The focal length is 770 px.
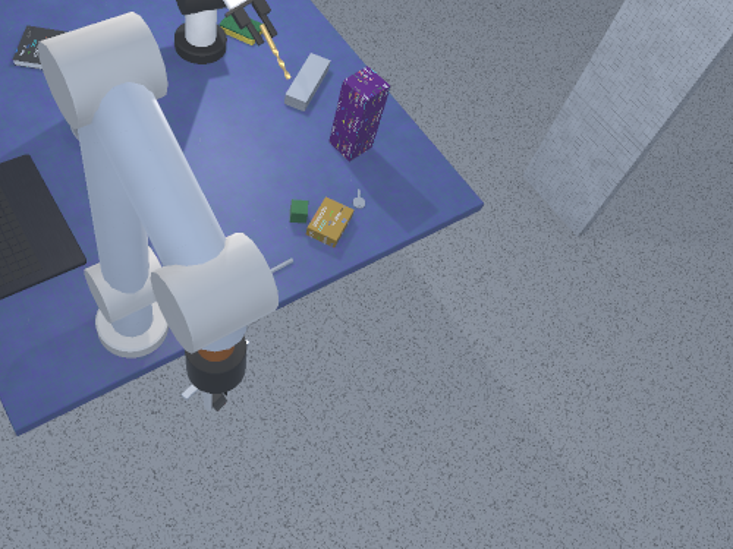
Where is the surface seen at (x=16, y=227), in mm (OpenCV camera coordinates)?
(-706, -95, 1504)

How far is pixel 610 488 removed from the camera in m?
2.504

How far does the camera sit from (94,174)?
0.983 meters

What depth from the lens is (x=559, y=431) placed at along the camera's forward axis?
2.570m

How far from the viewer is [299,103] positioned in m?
1.805

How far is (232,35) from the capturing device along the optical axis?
1901 mm

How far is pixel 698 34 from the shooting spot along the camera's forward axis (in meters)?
2.244

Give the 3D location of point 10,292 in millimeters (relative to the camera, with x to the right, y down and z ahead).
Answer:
(-683, 34, 1432)

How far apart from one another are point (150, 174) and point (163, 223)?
0.182 ft

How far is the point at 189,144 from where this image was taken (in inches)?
67.29

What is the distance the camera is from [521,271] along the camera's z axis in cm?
287.0

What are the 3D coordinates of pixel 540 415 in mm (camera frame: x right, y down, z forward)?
(561, 457, 2587)

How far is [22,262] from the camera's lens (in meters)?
1.466
